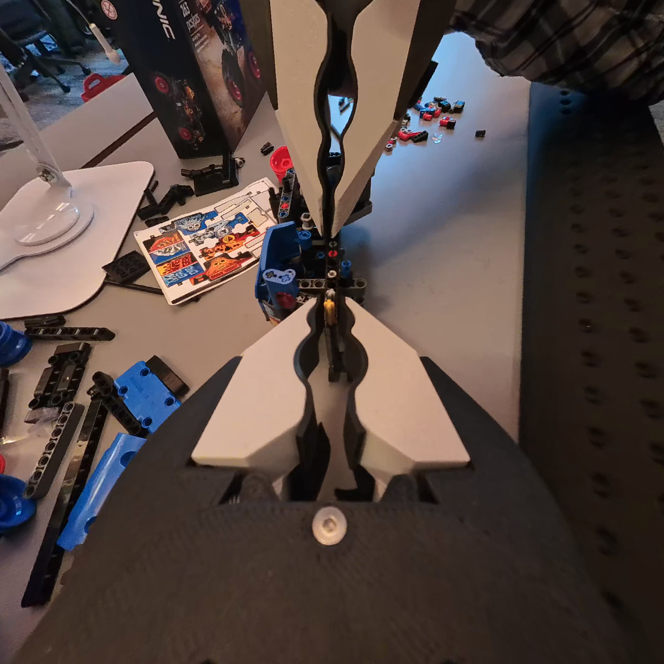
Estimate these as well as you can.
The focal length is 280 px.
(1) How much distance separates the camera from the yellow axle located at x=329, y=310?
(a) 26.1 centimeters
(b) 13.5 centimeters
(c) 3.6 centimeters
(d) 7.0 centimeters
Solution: b
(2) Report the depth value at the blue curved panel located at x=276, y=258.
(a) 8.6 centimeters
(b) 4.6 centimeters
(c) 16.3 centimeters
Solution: c
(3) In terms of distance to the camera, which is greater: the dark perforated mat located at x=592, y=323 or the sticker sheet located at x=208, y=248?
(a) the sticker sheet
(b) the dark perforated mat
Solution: a
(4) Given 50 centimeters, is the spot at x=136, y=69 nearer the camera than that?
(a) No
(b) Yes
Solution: b
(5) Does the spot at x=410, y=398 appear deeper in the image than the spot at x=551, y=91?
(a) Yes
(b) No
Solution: b
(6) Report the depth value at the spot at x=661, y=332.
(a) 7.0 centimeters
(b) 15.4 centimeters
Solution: b
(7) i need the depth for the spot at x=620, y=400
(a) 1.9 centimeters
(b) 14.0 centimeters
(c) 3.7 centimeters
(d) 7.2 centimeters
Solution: b
